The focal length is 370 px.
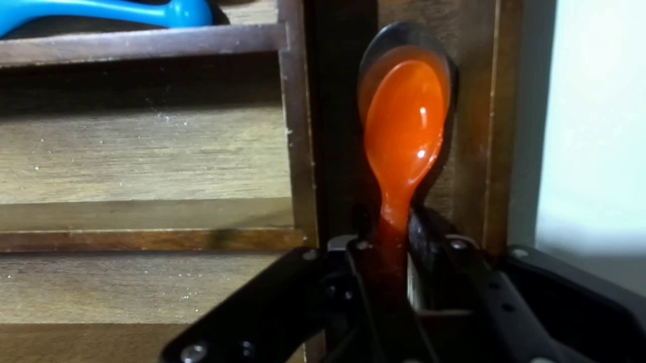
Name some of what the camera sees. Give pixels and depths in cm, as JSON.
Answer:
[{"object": "metal-looking spoon", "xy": [398, 34], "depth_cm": 14.8}]

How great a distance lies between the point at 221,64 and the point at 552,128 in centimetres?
15.5

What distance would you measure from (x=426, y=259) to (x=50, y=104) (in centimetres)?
18.6

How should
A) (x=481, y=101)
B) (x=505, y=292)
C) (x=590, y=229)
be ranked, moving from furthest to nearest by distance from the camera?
(x=590, y=229) → (x=481, y=101) → (x=505, y=292)

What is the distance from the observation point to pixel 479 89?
0.133 metres

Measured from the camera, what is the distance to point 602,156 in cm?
17.3

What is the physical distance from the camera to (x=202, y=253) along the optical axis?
0.191 metres

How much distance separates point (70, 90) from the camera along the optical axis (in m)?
0.175

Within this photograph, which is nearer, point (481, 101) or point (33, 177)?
point (481, 101)

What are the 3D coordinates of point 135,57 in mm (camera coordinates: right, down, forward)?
(-65, -43, 126)

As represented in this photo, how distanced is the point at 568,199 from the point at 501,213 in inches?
2.82

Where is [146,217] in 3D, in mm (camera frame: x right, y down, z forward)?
(-77, 14, 159)

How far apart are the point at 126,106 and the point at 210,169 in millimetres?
48

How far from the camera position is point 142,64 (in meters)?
0.169

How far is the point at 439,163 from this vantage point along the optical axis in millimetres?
172

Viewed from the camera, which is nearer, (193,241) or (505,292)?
(505,292)

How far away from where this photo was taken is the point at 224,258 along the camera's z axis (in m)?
0.191

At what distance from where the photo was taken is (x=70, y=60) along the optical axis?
12.8 centimetres
